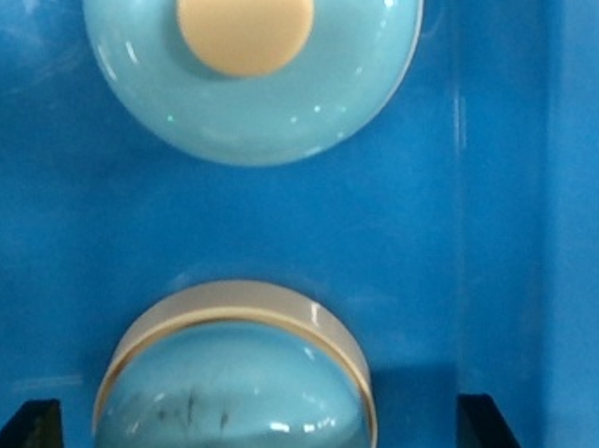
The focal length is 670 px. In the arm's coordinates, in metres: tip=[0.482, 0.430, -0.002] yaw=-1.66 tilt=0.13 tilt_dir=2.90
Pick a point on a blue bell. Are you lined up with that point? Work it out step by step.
Blue bell: at (234, 414)
Where the gripper would land: (259, 409)
Error right in the image ≈ -0.002 m
Error up in the image ≈ 0.021 m
Image right, in the arm's axes = (cos(yaw), sin(yaw)) = (cos(-1.66), sin(-1.66)) = (-0.089, -0.996)
Image up, in the arm's axes = (-sin(yaw), cos(yaw)) = (0.996, -0.089)
Move = error right * image right + error up * image up = -0.002 * (-0.089, -0.996) + 0.021 * (0.996, -0.089) = (0.021, 0.000) m
Target = tip + move = (0.482, 0.430) + (0.021, 0.000) = (0.503, 0.430) m
Distance to move = sqrt(0.021^2 + 0.000^2) = 0.021 m
Lined up (within 0.02 m)? 0.021 >= 0.02, so no
